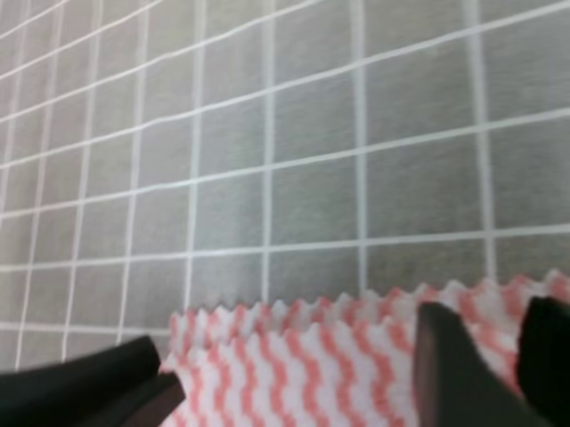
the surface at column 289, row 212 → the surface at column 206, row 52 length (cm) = 11
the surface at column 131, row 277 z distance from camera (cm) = 29
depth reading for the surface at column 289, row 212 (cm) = 24
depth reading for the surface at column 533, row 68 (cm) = 19
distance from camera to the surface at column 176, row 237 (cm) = 28
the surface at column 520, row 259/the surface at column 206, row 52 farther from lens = surface at column 206, row 52
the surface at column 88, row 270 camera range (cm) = 32
